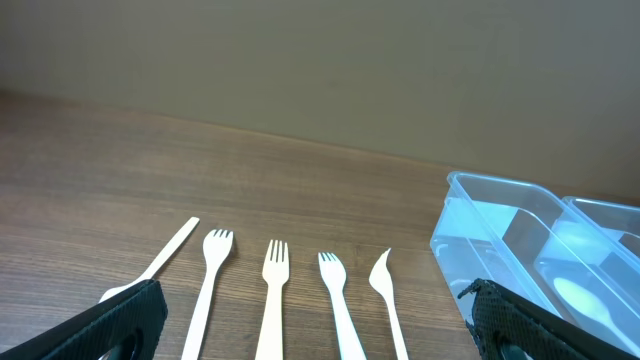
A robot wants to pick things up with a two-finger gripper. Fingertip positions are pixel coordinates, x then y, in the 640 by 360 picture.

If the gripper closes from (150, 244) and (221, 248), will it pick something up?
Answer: No

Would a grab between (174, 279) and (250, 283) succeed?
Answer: No

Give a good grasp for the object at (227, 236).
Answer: [[191, 253], [240, 258]]

